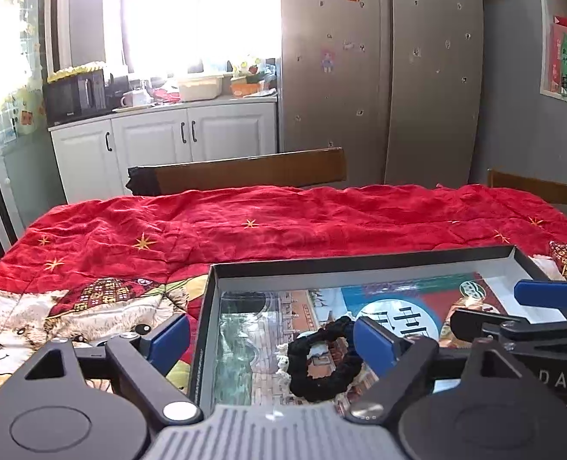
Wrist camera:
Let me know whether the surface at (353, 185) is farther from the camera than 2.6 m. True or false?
False
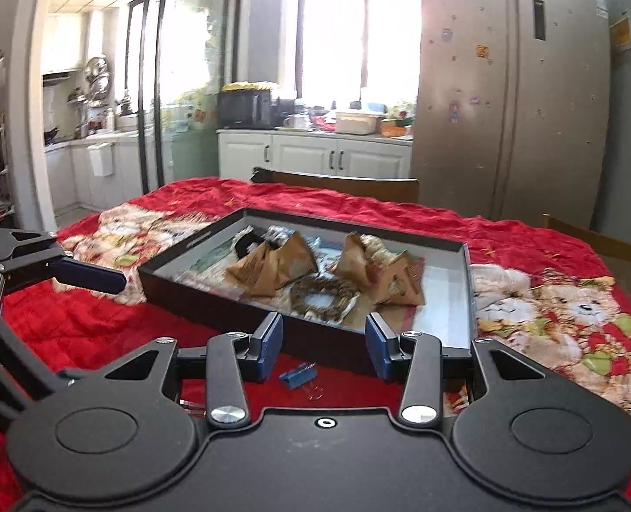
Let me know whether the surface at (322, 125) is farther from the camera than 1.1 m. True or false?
True
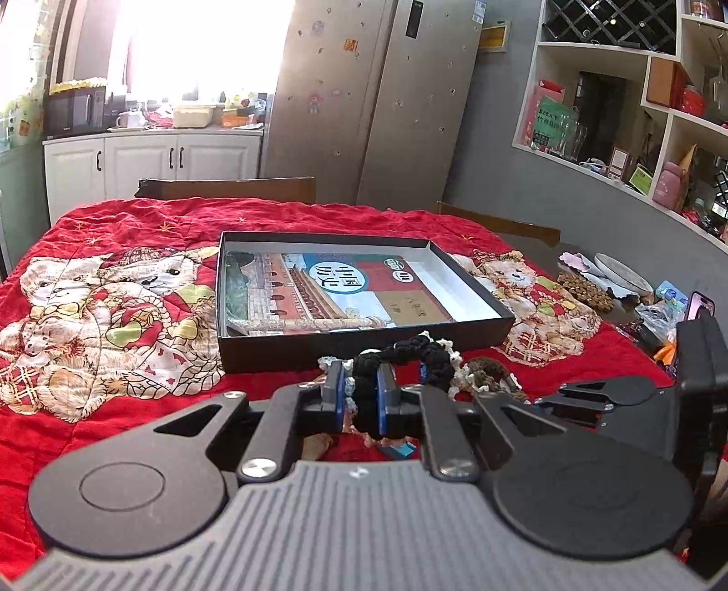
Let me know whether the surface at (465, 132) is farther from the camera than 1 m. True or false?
True
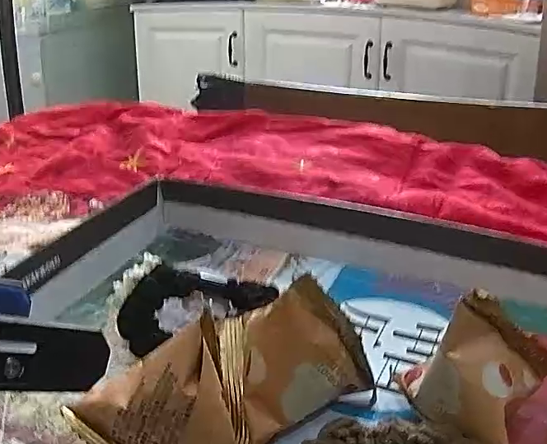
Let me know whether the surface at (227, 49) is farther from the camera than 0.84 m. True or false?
True
